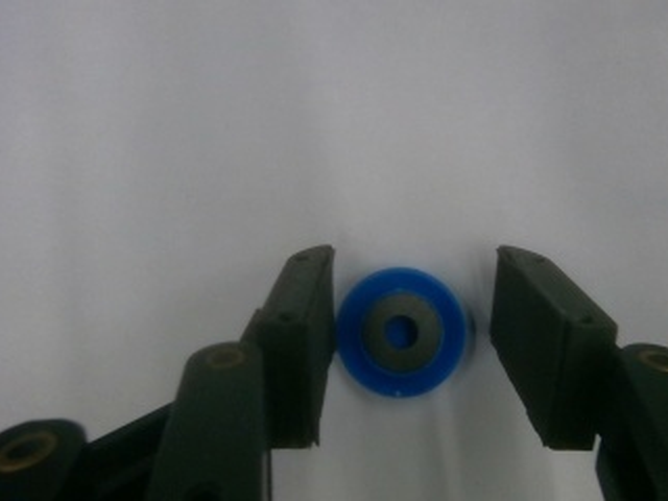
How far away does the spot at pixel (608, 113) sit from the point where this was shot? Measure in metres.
Depth: 0.107m.
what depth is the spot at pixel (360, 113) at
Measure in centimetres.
11.5cm or so.
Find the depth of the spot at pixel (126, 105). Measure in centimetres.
Approximately 12.2cm.
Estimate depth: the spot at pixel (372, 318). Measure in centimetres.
Roughly 10.4cm.
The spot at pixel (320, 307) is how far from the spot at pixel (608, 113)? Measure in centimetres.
About 8.8cm apart.
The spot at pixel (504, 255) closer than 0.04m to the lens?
no
